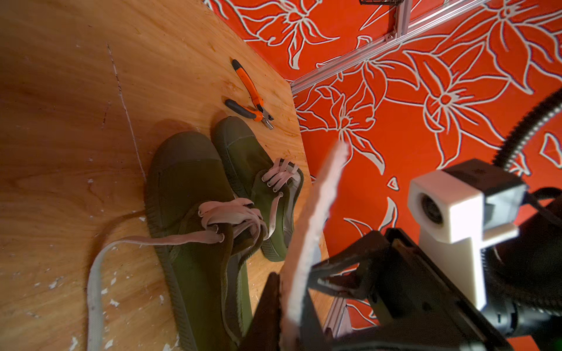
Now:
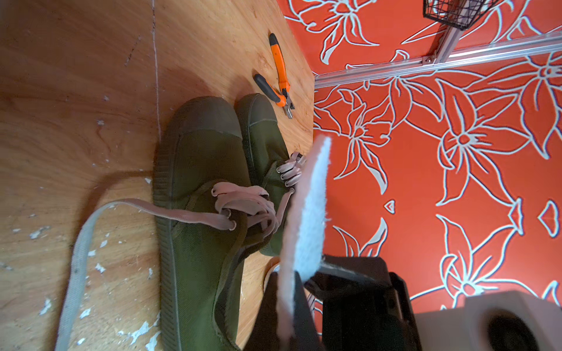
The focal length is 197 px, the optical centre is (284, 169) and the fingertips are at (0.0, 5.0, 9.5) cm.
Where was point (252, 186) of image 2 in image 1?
[236, 199]
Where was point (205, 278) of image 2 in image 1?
[208, 290]
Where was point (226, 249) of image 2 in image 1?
[220, 260]
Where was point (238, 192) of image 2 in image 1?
[219, 207]
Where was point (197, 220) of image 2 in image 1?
[187, 240]
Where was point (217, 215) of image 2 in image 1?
[205, 232]
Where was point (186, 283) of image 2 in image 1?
[192, 299]
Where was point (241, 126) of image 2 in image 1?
[218, 149]
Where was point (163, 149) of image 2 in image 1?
[148, 189]
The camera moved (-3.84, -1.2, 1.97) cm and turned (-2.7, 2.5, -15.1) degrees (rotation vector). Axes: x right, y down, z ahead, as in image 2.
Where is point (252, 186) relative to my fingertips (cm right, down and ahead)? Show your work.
In image 1: (236, 199)
Lens distortion: small
Without the rotation = (236, 199) rotated by (2.7, -2.5, 15.1) degrees = (222, 175)
Parallax in x = 222 - 252 = -30 px
Pixels from centre = 222 - 284 = -62 px
Depth = (focal length · move right - pixels from centre · move ahead) / parallax = (197 · (-3.84) - (-62) · 1.97) / (-30) = (-756.48 - (-122.14)) / (-30) = -634.34 / (-30) = 21.1 cm
Right of the camera ≈ -3.4 cm
Down from the camera ≈ 1.6 cm
From the fingertips = (right, down, depth) - fingertips = (-3.4, 1.6, 21.1) - (0.0, 5.0, 9.5) = (-3.4, -3.4, 11.6) cm
Between the fingers? no
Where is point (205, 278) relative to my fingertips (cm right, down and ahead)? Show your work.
In image 1: (208, 290)
Lens distortion: small, but non-square pixels can throw off triangulation
Depth by eye ≈ 17.7 cm
Right of the camera ≈ -7.1 cm
Down from the camera ≈ 9.1 cm
From the fingertips = (right, down, depth) - fingertips = (-7.1, 9.1, 17.7) - (0.0, 5.0, 9.5) = (-7.1, 4.1, 8.2) cm
Between the fingers? no
